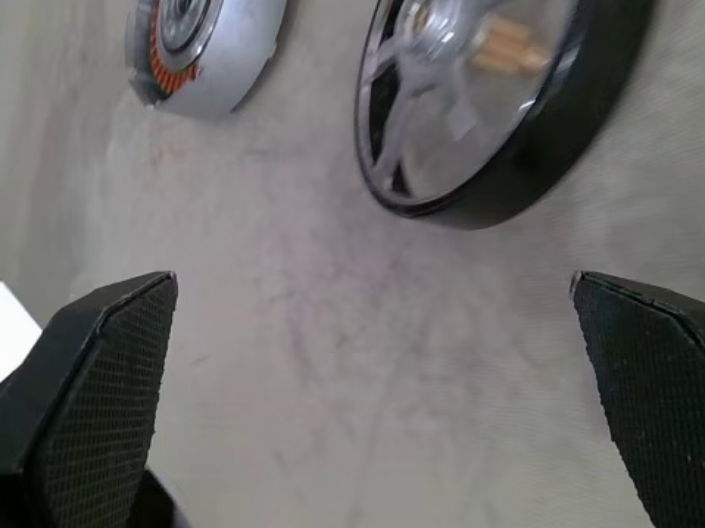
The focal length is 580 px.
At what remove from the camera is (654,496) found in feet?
0.271

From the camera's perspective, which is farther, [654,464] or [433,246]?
[433,246]

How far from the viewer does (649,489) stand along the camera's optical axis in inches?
3.29

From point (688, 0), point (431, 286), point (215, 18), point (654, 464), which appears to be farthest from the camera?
point (215, 18)

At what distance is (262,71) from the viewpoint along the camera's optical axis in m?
0.231

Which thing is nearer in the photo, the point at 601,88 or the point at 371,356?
the point at 601,88

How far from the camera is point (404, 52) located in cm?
15.7

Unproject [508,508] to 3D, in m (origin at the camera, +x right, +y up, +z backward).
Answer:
(0.036, -0.056, -0.139)

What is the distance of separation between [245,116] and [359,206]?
0.273 ft

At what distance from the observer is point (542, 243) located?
13.5 cm

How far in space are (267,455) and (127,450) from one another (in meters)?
0.140

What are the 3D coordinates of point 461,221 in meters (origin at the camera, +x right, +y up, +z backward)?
(0.027, 0.011, -0.145)

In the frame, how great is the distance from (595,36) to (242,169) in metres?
0.153

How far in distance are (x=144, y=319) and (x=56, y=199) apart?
366 millimetres

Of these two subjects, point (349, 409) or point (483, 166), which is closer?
point (483, 166)

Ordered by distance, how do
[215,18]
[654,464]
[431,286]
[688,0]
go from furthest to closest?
[215,18]
[431,286]
[688,0]
[654,464]

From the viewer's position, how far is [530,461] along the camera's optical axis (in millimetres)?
135

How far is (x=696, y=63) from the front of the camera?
114mm

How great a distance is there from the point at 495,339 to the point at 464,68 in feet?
0.218

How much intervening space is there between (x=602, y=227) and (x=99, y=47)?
360 millimetres

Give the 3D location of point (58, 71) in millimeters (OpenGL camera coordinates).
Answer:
(-227, 149, -431)

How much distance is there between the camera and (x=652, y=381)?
82 mm

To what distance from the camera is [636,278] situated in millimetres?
120
